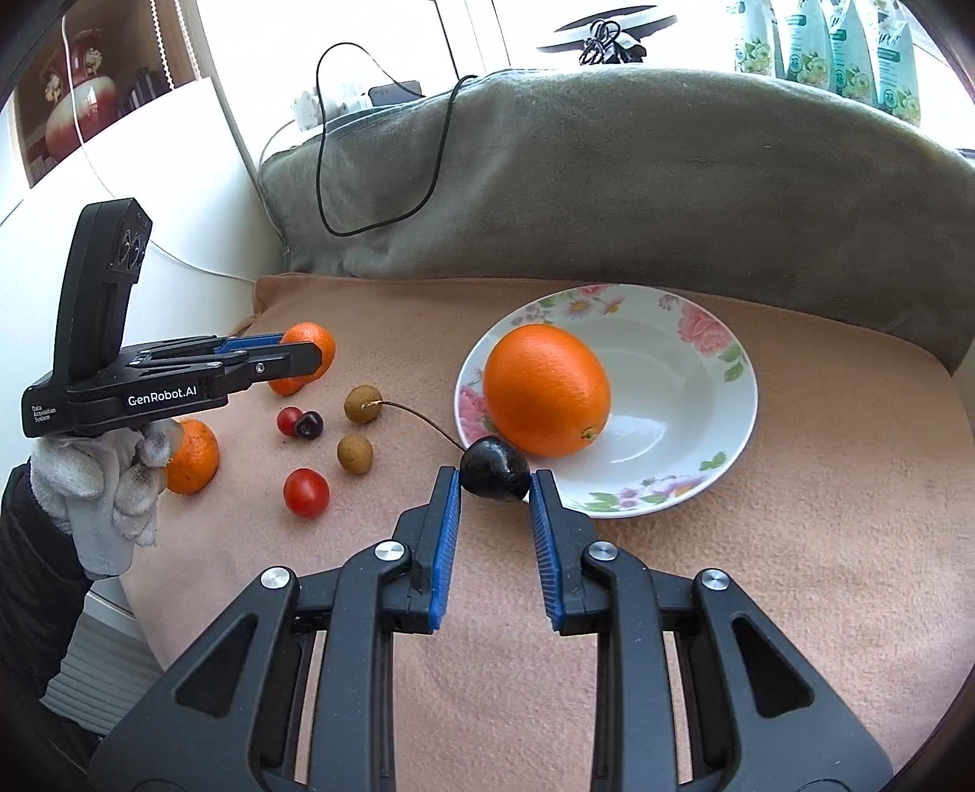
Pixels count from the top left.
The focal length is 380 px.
object width the dark cherry	23 mm.
the dark cherry z distance from camera	115 mm.
